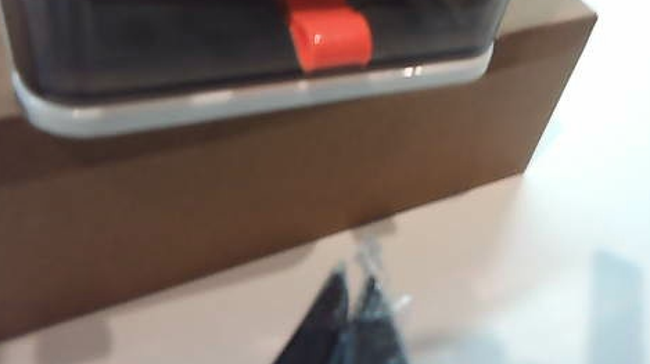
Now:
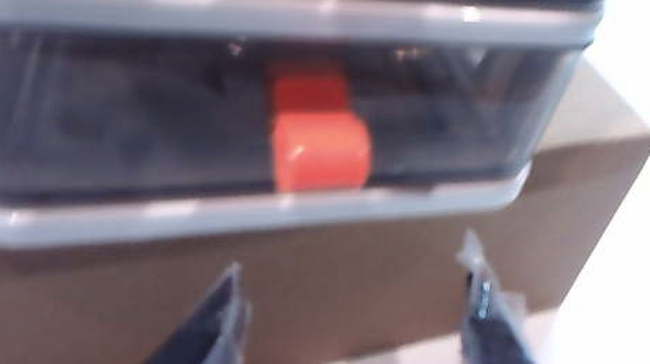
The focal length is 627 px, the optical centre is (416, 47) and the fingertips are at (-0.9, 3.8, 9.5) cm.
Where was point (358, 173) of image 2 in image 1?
[364, 55]
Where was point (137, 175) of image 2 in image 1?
[183, 71]
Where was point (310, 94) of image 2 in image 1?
out of view
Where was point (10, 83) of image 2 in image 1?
out of view
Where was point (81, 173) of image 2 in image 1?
[135, 73]
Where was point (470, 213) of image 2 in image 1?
[449, 87]
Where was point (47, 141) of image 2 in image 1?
[106, 47]
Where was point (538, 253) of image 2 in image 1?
[504, 124]
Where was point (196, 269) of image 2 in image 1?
[228, 152]
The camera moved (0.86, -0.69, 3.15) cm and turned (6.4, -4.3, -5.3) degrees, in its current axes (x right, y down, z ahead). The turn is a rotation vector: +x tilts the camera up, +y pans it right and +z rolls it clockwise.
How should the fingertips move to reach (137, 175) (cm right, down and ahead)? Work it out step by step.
In image 1: (183, 71)
Lens distortion: small
Corrected for the turn = (183, 71) rotated by (-6.4, 4.3, 5.3) degrees = (229, 121)
Parallax in x = 229 - 137 = 92 px
Pixels from centre = 229 - 416 = -187 px
Depth = (focal length * move right - pixels from centre * move ahead) / parallax = (627 * 0.86 - (-187) * 3.15) / 92 = (539.22 - (-589.05)) / 92 = 1128.27 / 92 = 12.3 cm
Right of the camera = (x - centre x) * depth / focal length = (137 - 416) * 12.3 / 627 = -5.5 cm
Down from the camera = (y - centre y) * depth / focal length = (175 - 47) * 12.3 / 627 = 2.5 cm
Offset = (right, down, depth) - fingertips = (-5.5, 2.5, 12.3) - (-0.9, 3.8, 9.5) = (-4.6, -1.3, 2.8) cm
Between the fingers? no
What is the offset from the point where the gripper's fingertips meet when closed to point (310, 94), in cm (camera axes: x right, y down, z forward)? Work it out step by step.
In image 1: out of view, so can't triangulate
Depth: about 13.0 cm
Right of the camera = (x - centre x) * depth / focal length = (310 - 416) * 13.0 / 627 = -2.2 cm
Down from the camera = (y - centre y) * depth / focal length = (94 - 47) * 13.0 / 627 = 1.0 cm
Offset = (right, down, depth) - fingertips = (-2.2, 1.0, 13.0) - (-0.9, 3.8, 9.5) = (-1.3, -2.8, 3.5) cm
Between the fingers? no
